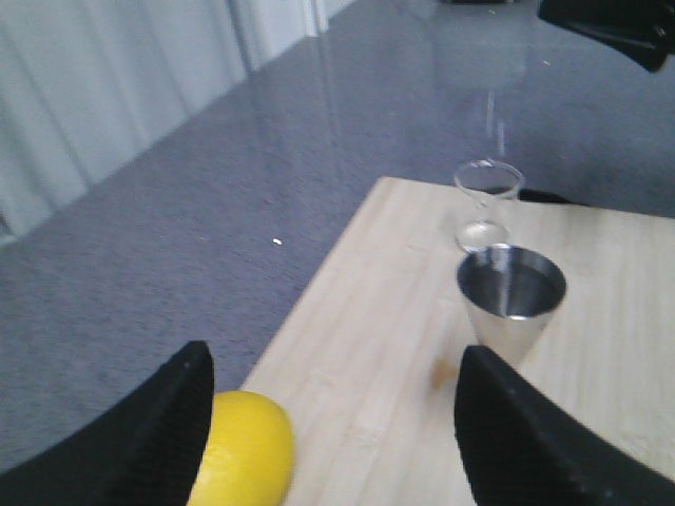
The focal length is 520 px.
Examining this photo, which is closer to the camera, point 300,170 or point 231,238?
point 231,238

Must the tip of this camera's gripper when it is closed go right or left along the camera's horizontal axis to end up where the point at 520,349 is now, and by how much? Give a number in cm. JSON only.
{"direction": "right", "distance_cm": 8.6}

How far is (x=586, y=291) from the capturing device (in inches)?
14.78

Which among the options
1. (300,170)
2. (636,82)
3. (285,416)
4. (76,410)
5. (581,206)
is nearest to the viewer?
(285,416)

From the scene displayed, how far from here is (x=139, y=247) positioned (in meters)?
0.497

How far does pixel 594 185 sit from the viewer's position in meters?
0.517

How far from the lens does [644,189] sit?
0.503 m

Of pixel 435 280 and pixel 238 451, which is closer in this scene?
pixel 238 451

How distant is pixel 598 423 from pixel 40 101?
592 mm

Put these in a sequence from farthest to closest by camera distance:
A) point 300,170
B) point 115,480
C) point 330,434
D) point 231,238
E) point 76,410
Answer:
point 300,170, point 231,238, point 76,410, point 330,434, point 115,480

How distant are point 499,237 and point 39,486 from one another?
1.335 ft

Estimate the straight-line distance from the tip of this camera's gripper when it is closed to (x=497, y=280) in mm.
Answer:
161

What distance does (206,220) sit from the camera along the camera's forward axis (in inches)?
20.60

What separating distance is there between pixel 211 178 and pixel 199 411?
507 millimetres

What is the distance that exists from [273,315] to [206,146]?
0.327 m

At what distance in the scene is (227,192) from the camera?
0.564 m

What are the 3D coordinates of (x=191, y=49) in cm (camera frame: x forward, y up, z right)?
(73.9, 25.9, -20.7)

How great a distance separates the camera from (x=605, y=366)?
0.325 metres

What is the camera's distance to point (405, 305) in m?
0.379

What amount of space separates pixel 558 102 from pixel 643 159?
0.504ft

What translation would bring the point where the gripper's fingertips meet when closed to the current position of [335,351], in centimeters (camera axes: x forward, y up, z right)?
(23.4, -4.7, -0.1)

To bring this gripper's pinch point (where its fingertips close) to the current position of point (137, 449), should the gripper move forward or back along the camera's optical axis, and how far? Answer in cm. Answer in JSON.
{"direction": "back", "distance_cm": 4.2}

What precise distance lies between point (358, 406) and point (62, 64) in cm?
50.3

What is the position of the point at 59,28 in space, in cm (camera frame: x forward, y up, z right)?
(56.6, 21.9, -30.0)

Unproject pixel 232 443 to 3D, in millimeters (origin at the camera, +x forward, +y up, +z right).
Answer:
(244, -98, -49)

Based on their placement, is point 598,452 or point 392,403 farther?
point 392,403

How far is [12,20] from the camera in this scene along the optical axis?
532mm
